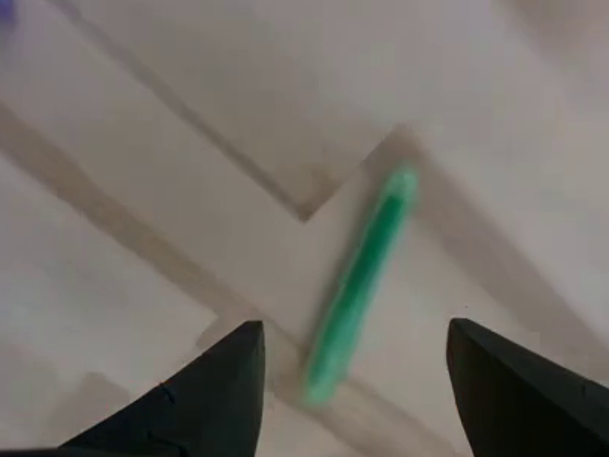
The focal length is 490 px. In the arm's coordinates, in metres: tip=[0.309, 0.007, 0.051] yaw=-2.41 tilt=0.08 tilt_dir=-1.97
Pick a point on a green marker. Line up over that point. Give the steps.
Green marker: at (358, 288)
Spot straight below the gripper: (339, 261)
Gap right in the picture ≈ 0.006 m
Gap up in the picture ≈ -0.008 m
Picture right, in the arm's axes = (cos(yaw), sin(yaw)) = (cos(-2.41), sin(-2.41)) = (-0.744, -0.668)
Picture up, in the arm's axes = (-sin(yaw), cos(yaw)) = (0.668, -0.744)
Move = gap right * picture right + gap up * picture up = 0.006 * (-0.744, -0.668) + (-0.008) * (0.668, -0.744) = (-0.010, 0.002) m
Goal = tip + move = (0.309, 0.007) + (-0.010, 0.002) = (0.299, 0.009) m
Length of the move = sqrt((-0.010)^2 + 0.002^2) = 0.010 m
Lined up before the move (within 0.02 m)? 0.010 < 0.02, so yes
